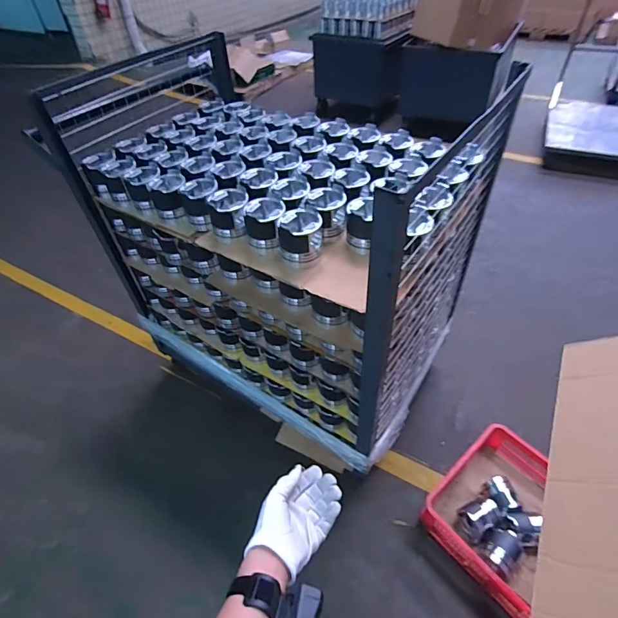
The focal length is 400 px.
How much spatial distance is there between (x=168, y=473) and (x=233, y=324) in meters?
0.78

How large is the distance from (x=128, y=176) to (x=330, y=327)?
0.70 metres

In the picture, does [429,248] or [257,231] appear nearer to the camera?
[429,248]

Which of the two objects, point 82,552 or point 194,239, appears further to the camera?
point 82,552

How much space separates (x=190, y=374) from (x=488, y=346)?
4.864 ft

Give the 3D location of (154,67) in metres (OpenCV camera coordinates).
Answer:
(-0.523, -0.816, 1.352)

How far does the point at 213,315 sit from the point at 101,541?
3.009 feet

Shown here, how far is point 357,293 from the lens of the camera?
2.760 ft

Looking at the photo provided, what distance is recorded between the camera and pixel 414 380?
4.512 feet

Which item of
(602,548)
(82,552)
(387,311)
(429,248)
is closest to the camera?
(602,548)

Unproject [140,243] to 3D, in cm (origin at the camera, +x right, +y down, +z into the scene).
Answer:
(-53.3, -20.8, 126.3)

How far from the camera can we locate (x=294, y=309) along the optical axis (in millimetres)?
996

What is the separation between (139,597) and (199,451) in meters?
0.51

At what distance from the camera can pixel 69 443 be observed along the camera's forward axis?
1.67m

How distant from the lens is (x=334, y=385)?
1.13 metres

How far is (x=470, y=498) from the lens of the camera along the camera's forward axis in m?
1.35

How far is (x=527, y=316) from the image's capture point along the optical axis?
6.694 feet

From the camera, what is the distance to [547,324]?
201.7 centimetres

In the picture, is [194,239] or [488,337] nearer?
[194,239]

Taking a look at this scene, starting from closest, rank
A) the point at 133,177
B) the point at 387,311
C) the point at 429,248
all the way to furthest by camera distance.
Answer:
the point at 387,311, the point at 429,248, the point at 133,177

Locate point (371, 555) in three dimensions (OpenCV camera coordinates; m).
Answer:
(0.207, 0.814, 1.319)

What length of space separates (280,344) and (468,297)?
127.3 centimetres

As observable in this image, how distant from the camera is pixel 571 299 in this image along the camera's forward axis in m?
1.98
